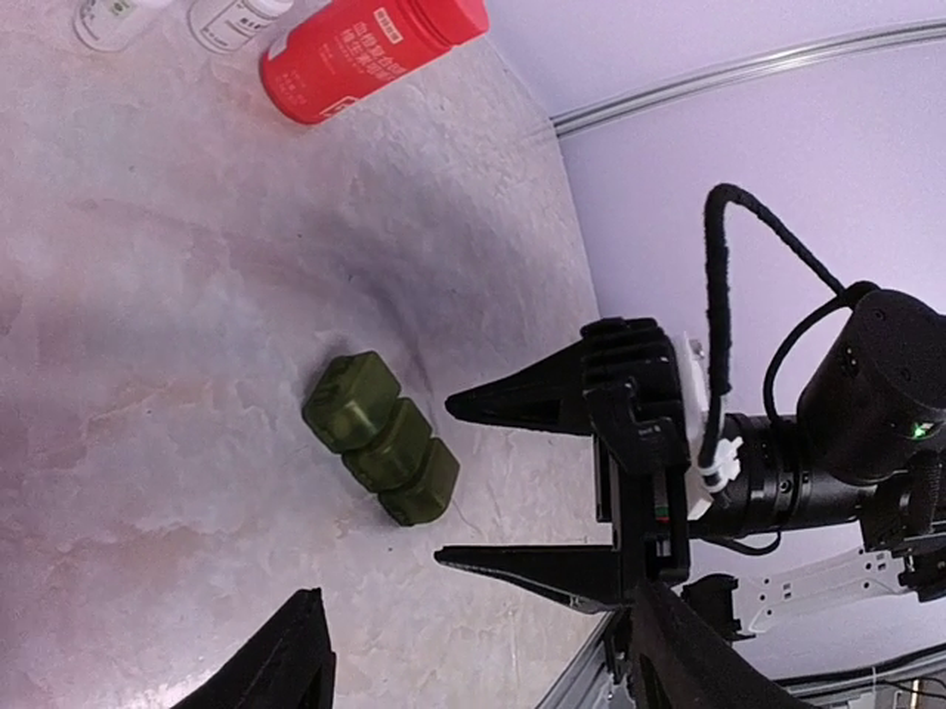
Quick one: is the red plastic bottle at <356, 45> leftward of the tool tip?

Yes

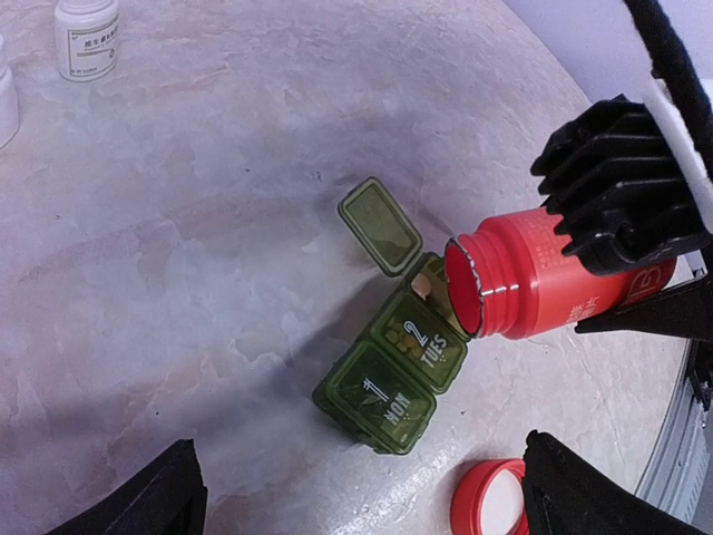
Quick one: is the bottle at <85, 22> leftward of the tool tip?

Yes

